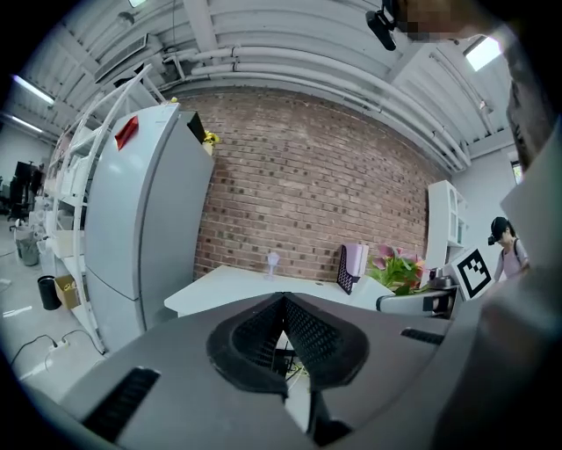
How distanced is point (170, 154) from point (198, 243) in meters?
0.687

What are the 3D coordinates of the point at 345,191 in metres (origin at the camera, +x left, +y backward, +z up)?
(-0.557, -1.042, 0.286)

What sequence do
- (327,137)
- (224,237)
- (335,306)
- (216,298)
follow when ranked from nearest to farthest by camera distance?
(335,306) → (216,298) → (224,237) → (327,137)

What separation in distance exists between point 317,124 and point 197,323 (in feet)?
4.893

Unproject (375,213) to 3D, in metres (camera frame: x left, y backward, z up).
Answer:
(-0.867, -1.052, 0.106)

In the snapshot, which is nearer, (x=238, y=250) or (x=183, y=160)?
(x=183, y=160)

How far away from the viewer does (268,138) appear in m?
1.028

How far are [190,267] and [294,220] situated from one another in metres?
0.849

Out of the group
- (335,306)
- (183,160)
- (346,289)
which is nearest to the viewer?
(335,306)

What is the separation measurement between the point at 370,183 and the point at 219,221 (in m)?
1.360

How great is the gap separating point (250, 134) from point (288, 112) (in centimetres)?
45.3

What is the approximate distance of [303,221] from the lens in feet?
3.296

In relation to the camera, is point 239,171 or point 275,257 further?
point 239,171

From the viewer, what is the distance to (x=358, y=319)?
0.205ft

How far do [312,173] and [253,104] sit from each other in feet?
3.129

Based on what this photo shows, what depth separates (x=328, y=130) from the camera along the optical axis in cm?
107.2

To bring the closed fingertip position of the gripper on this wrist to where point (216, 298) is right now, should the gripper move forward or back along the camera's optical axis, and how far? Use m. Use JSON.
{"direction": "forward", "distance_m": 0.383}

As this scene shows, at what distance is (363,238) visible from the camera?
3.385 feet

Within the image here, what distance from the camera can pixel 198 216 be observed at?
85.2 cm

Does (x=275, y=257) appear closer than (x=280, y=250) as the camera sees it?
Yes

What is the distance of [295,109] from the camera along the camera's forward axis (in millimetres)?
1067

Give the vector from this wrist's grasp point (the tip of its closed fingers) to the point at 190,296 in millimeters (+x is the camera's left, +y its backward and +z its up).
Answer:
(377, -333, -242)

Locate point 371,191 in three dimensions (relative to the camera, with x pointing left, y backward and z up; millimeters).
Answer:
(-847, -1062, 310)

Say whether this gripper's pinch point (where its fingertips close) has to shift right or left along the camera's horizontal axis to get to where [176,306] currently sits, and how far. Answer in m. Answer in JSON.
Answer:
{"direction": "left", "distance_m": 0.376}

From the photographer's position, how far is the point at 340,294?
0.744 m

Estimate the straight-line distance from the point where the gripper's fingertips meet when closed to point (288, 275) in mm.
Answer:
930

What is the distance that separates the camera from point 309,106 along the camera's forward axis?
1081mm
